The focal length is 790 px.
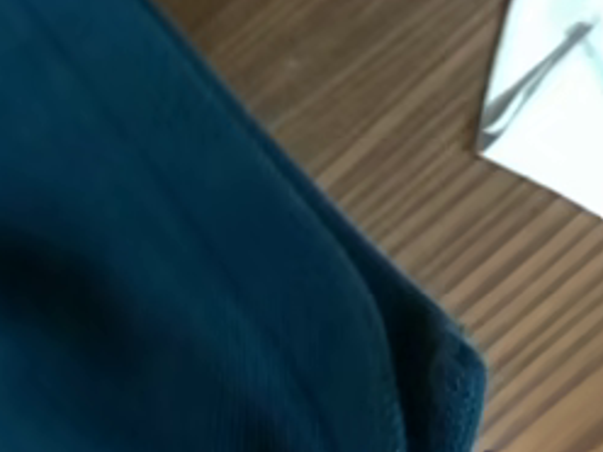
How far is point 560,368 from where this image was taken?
0.777 ft

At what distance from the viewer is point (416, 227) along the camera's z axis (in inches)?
8.72

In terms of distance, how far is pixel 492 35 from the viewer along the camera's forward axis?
0.670ft

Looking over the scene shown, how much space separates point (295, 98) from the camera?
21.0cm

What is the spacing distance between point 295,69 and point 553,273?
0.311 feet

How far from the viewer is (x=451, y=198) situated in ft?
0.718

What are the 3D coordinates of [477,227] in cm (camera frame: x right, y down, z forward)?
(5.1, 0.0, 22.2)

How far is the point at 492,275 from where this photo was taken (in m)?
0.226

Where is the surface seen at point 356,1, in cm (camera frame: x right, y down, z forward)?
(1.5, -5.7, 20.2)

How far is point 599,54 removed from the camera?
20.2 centimetres

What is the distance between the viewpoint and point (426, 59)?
206 millimetres

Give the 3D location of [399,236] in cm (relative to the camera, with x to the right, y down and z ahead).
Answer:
(2.8, 0.3, 22.2)

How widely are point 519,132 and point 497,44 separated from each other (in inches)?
0.94

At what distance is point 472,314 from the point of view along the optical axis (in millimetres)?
231
